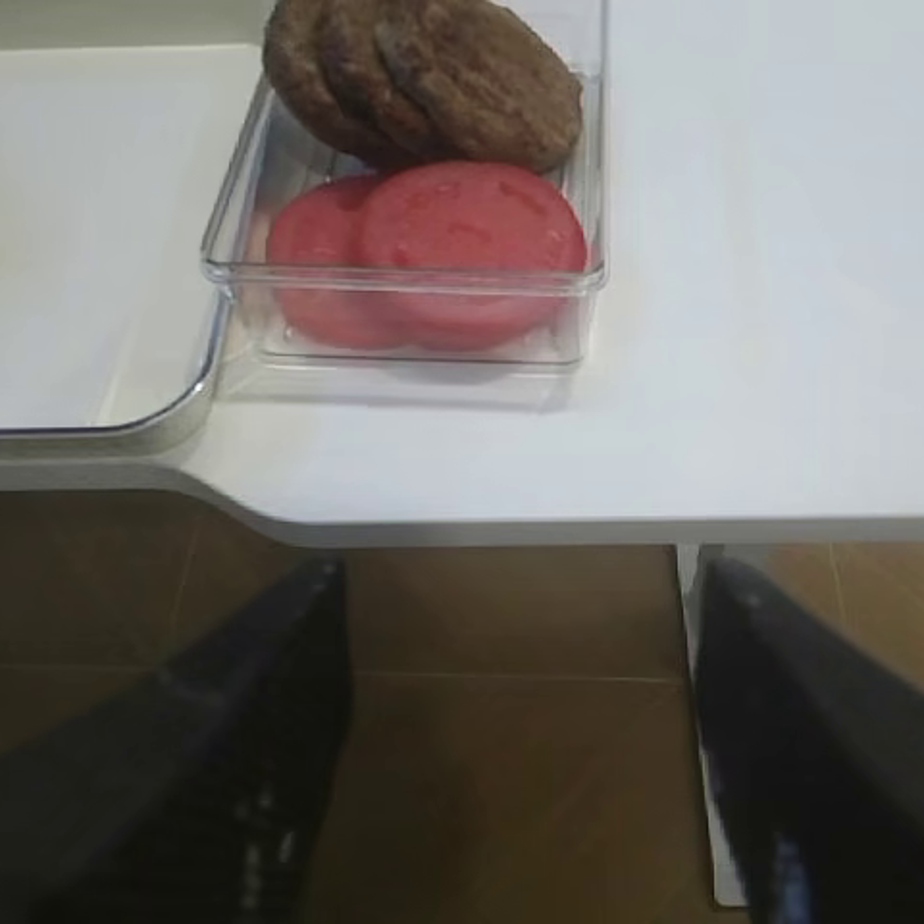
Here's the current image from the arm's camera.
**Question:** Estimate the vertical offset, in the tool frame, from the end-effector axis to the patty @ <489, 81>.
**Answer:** Move 2.4in up.

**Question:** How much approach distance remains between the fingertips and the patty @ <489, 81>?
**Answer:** The patty @ <489, 81>: 11.8in.

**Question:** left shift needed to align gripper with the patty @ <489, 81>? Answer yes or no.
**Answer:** Yes.

